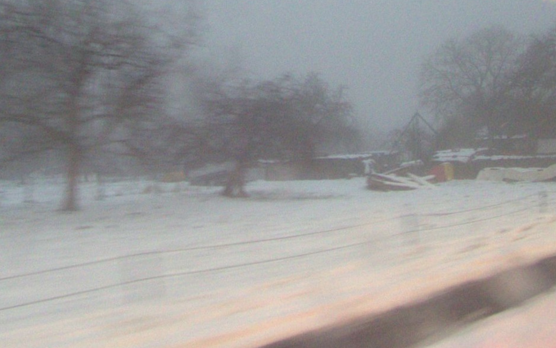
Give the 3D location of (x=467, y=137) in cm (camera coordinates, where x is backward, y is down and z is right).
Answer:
(-5194, -305, 1579)

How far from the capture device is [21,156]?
60.3ft

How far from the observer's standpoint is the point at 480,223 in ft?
31.0

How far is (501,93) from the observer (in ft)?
118

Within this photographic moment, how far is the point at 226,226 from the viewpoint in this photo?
11.8 m

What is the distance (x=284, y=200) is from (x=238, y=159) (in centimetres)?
394

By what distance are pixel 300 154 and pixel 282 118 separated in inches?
61.6

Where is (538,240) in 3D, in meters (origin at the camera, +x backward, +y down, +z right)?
(-7.73, 0.77, 3.16)

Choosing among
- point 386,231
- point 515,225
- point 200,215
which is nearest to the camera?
point 515,225

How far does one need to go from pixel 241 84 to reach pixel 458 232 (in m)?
15.2

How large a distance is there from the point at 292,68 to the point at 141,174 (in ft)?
25.9

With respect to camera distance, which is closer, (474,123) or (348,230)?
(348,230)

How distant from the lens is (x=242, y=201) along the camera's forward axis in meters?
20.4

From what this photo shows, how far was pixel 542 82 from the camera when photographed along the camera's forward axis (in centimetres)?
3560

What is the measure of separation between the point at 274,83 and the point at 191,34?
7.89 m

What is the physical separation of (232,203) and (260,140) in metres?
4.60

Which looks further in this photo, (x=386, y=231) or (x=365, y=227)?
(x=365, y=227)

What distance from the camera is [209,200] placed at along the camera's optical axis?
69.7ft

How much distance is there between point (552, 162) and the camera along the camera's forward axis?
35951 mm

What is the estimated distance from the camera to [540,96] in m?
39.3

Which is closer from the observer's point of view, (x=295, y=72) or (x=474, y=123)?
(x=295, y=72)

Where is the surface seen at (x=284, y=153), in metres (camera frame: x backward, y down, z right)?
(-25.06, -0.85, 0.22)

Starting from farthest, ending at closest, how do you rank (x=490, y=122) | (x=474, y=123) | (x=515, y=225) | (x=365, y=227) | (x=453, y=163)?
(x=474, y=123), (x=490, y=122), (x=453, y=163), (x=365, y=227), (x=515, y=225)
